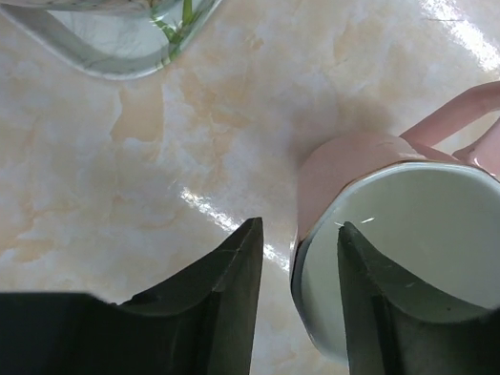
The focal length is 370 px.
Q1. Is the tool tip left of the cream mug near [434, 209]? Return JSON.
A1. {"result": true}

